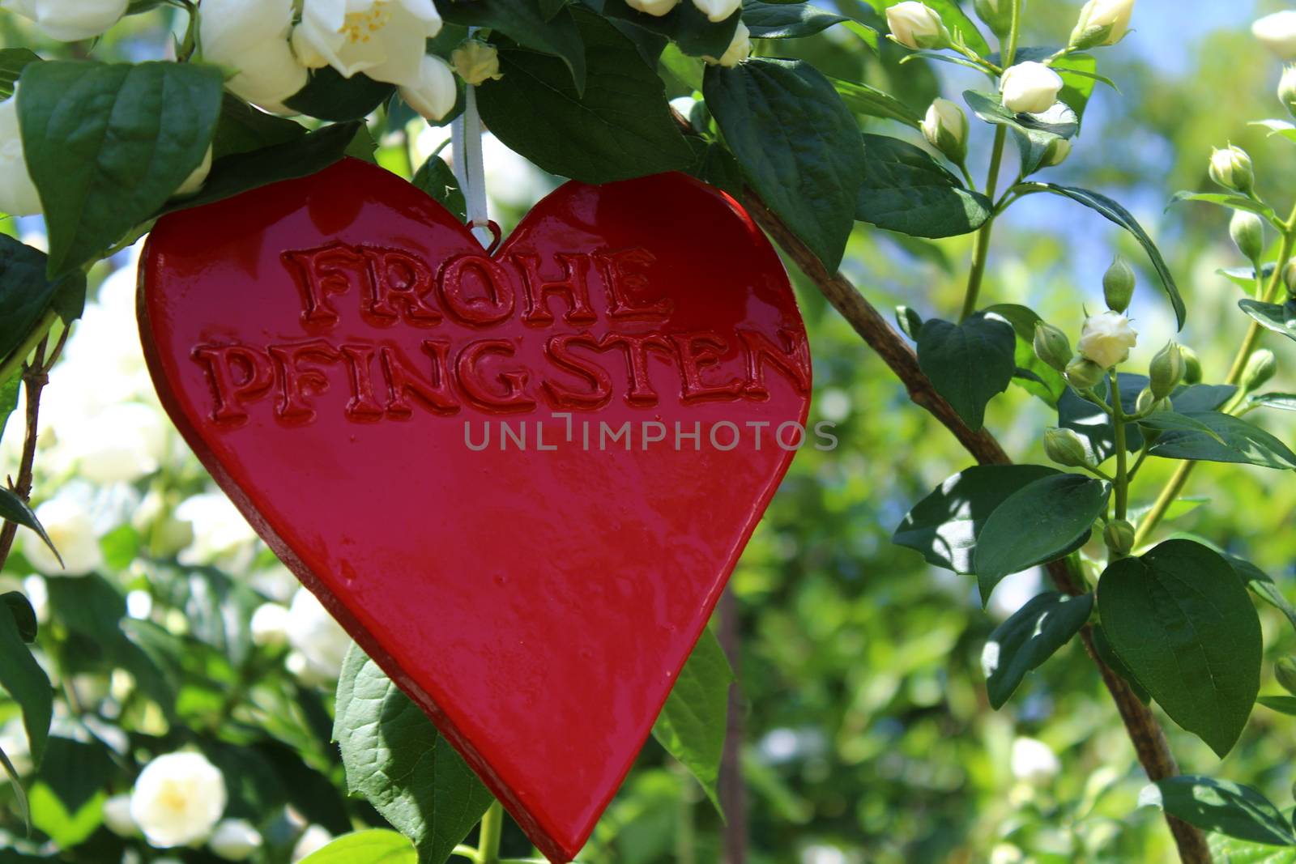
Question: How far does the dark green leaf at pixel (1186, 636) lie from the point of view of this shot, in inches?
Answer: 15.5 inches

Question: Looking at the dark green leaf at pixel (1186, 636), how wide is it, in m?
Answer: 0.028 metres

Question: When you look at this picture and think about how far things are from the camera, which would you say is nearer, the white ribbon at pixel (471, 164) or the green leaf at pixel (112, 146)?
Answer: the green leaf

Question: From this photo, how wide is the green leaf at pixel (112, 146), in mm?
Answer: 32 millimetres

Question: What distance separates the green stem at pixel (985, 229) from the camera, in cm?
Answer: 43.1 centimetres

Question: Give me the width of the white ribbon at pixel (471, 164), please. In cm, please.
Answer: 0.6 centimetres

